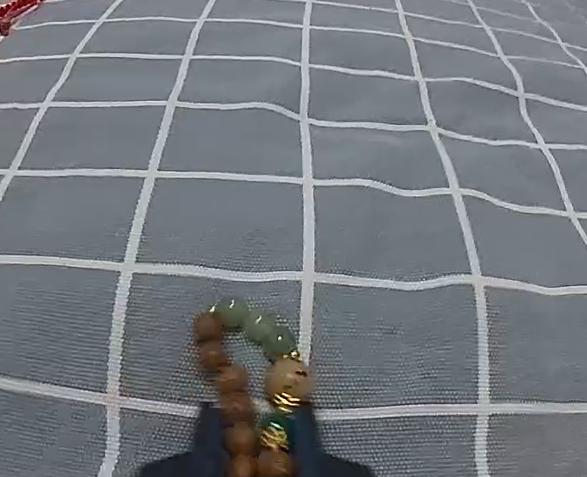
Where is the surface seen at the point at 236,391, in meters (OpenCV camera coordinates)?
(-0.013, 0.035, 0.117)

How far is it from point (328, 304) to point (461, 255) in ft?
0.152

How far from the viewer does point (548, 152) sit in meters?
0.194

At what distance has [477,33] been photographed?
0.855ft

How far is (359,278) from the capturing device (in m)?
0.144

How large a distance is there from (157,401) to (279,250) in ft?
0.181

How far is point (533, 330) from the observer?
5.46 inches

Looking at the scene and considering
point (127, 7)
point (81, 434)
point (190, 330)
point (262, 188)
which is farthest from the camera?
point (127, 7)

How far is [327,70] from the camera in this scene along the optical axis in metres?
0.214

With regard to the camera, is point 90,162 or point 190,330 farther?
point 90,162

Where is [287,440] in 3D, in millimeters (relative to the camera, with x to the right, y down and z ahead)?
(-1, 42, 104)

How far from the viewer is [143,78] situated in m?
0.199

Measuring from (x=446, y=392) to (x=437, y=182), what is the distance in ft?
0.253

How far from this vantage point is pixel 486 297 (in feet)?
0.472

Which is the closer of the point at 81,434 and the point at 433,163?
the point at 81,434

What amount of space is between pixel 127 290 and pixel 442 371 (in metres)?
0.086

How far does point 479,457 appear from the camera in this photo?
0.372 ft
